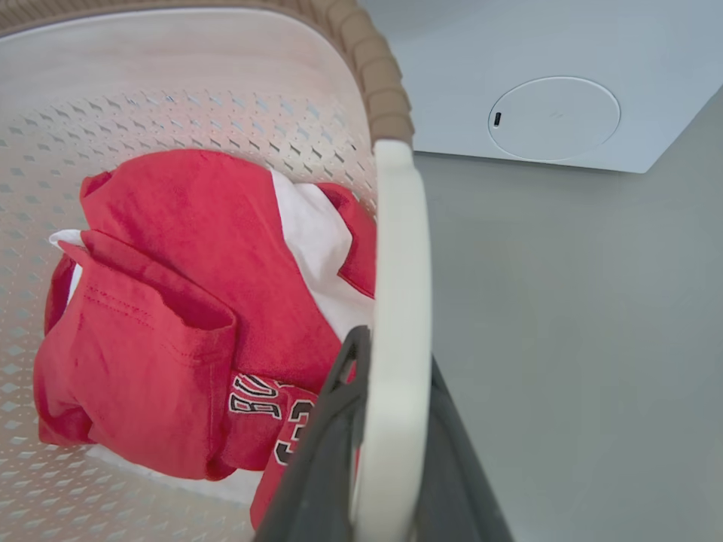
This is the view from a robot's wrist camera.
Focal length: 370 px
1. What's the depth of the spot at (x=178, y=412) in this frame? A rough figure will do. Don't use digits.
eighteen centimetres
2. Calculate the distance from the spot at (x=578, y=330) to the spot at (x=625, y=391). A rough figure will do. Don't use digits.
four centimetres
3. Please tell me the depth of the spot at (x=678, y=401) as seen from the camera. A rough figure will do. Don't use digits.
eighteen centimetres
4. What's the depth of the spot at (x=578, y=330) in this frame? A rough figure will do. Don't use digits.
twenty centimetres
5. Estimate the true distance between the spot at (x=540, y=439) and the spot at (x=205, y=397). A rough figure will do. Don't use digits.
eighteen centimetres
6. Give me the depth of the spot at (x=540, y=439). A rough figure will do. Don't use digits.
twenty centimetres
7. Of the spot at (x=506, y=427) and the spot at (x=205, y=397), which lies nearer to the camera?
the spot at (x=205, y=397)
